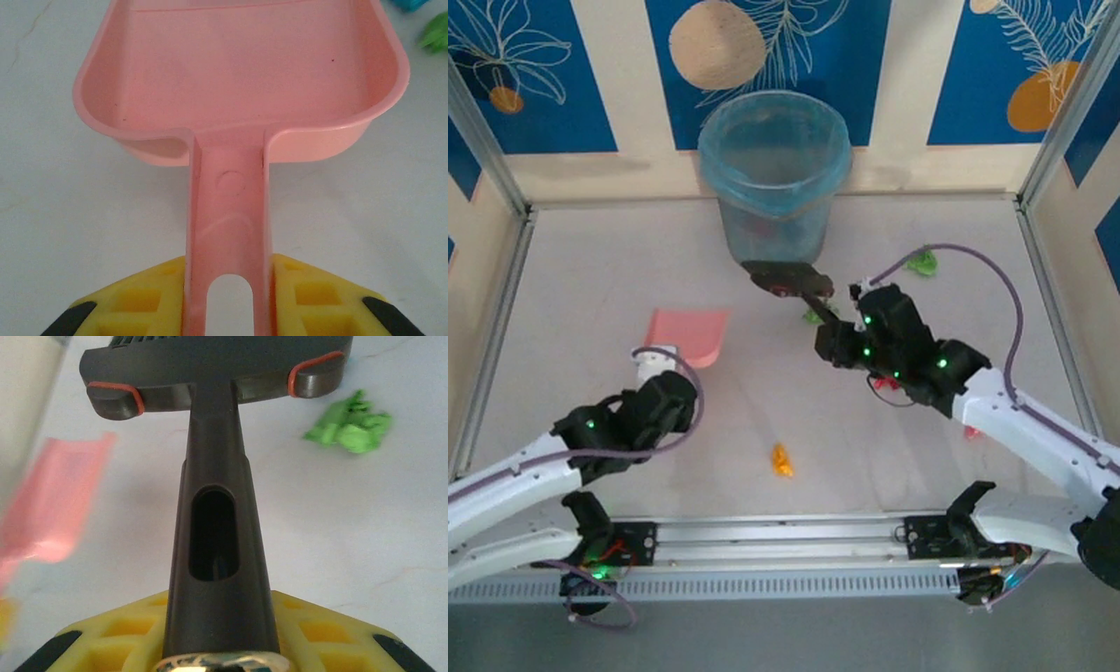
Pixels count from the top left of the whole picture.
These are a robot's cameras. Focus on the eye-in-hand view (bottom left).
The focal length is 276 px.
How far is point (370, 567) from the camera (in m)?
0.230
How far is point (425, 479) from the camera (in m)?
0.226
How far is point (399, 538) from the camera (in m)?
0.225
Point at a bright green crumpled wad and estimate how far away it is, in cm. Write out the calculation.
Position in the image: (350, 423)
Edge pixels: (327, 408), (371, 450)
Span in pixels = √((371 - 327)² + (450 - 408)²) = 61 px
Real span ≈ 5.7 cm
Depth = focal length · real span / span in pixels = 276 · 5.7 / 61 = 25.8 cm
